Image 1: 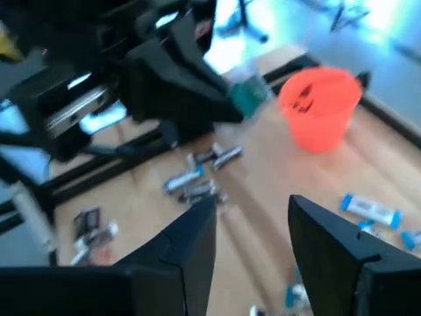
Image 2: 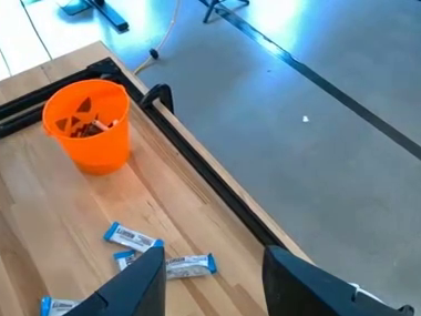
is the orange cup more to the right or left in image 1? right
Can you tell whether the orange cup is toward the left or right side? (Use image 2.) left
